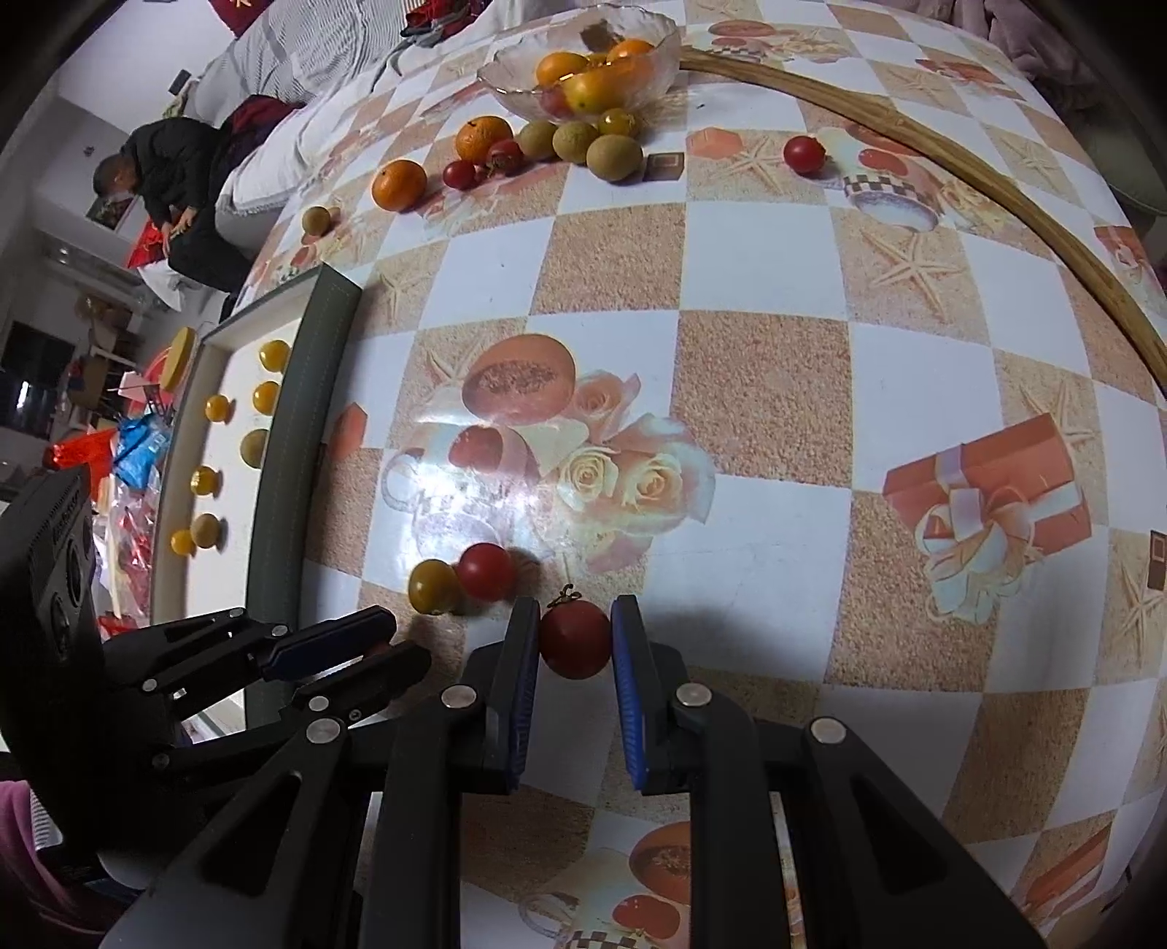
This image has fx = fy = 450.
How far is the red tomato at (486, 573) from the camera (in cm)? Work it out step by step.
Real span ≈ 2.1 cm
Opposite edges: (475, 544), (496, 600)
Apparent span = √((496 − 475)² + (600 − 544)²) = 60 px
Depth = focal length × real span ÷ apparent span = 450 × 2.1 ÷ 60 = 15.8 cm
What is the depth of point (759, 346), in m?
0.146
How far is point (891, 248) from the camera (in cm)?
12.9
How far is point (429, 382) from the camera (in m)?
0.200
